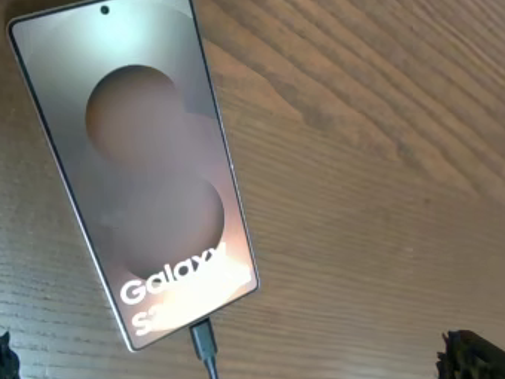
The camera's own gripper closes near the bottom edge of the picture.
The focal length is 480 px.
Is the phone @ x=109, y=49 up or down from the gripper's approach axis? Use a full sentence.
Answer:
To aim directly at the phone @ x=109, y=49, the end effector must shift, in its own frame, up.
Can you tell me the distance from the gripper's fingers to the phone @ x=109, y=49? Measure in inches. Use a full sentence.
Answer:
The straight-line distance between the gripper tips and the phone is 5.7 inches.
